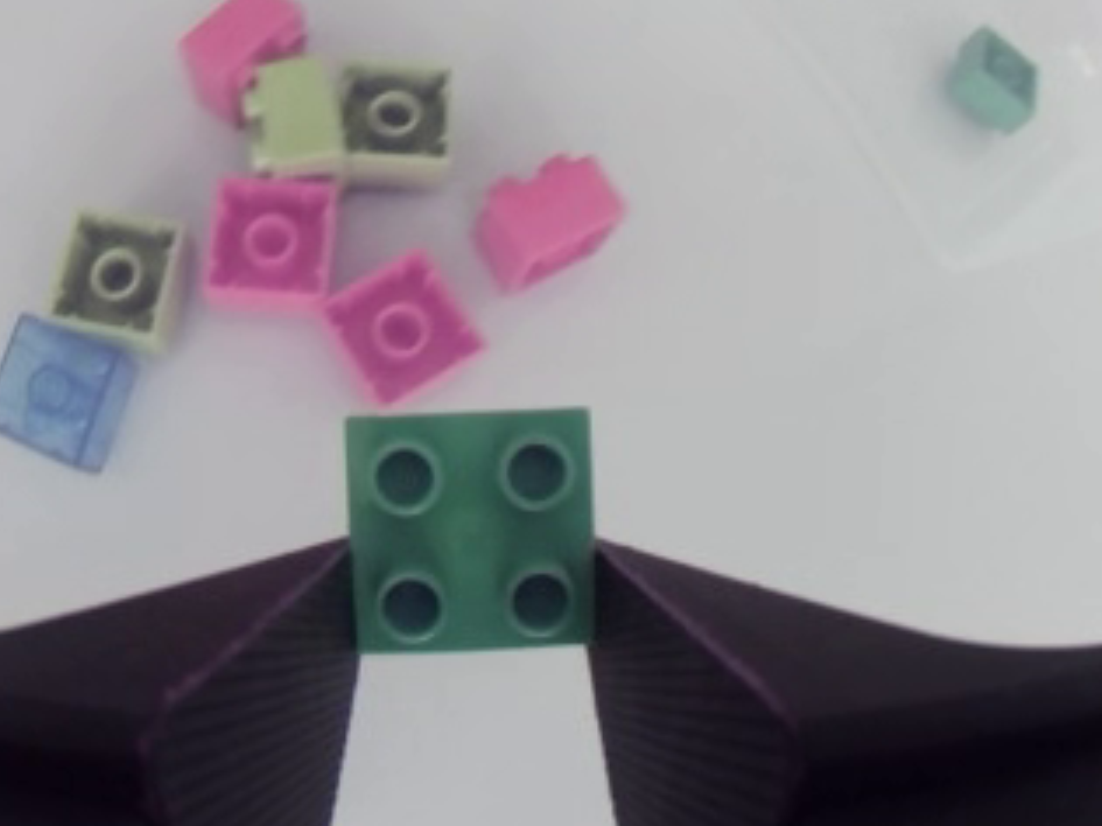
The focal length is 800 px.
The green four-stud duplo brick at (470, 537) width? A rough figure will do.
30 mm
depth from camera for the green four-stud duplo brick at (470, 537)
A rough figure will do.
94 mm
